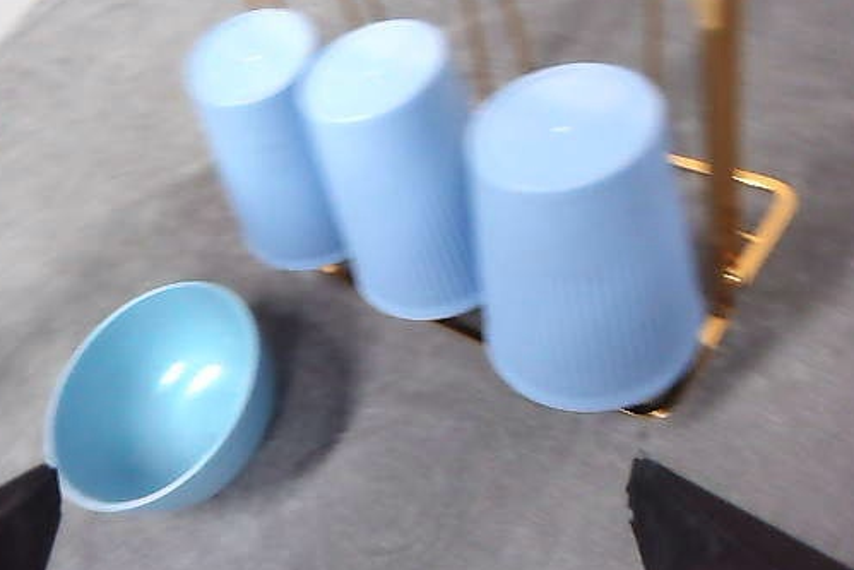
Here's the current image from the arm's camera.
[request] If I push the cup from its left side, will it move toward the centre or away from the centre of the photo?
[reply] away from the centre
[request] Should a planner that only sees the left half of the picture be able to grasp the bowl near (161, 408)?
[reply] yes
